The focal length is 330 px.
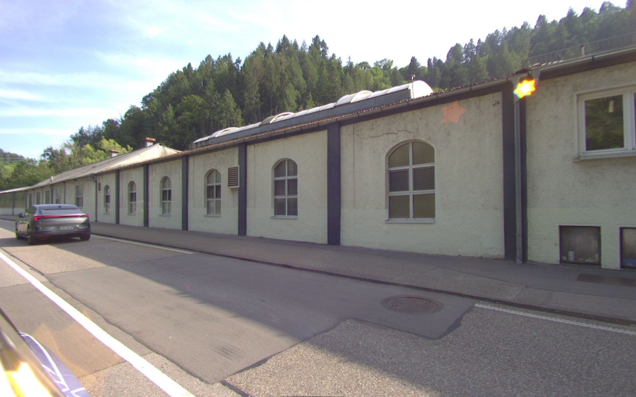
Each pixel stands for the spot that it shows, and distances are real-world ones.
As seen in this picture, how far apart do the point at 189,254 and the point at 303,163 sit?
4748 millimetres

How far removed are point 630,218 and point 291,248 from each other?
812 cm

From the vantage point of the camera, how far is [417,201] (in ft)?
29.7

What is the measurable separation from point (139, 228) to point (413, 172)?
1850 cm

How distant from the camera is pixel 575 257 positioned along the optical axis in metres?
6.86

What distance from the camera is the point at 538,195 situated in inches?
281

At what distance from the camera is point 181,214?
57.4ft

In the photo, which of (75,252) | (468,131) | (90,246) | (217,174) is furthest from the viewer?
(217,174)

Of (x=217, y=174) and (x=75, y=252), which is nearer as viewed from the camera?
(x=75, y=252)

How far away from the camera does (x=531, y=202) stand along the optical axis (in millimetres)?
7169

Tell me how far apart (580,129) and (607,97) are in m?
0.75

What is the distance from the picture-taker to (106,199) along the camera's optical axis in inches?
1023

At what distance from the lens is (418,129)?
8.92 meters

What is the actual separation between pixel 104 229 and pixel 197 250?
14.9 ft

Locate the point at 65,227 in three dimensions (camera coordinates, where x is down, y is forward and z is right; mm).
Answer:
(995, 11155, -8367)

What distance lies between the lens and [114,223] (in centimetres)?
2418

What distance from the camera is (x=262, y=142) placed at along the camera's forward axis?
13.1m

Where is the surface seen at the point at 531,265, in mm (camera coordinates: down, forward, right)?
(1412, 7028, 4644)

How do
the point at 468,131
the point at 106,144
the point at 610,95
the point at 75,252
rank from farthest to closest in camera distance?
the point at 106,144 > the point at 75,252 > the point at 468,131 > the point at 610,95

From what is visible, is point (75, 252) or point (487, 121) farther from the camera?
point (75, 252)

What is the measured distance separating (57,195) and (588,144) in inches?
1761

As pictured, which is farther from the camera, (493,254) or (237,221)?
(237,221)

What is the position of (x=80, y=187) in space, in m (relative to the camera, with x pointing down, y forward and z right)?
(-0.92, 29.97, -21.11)
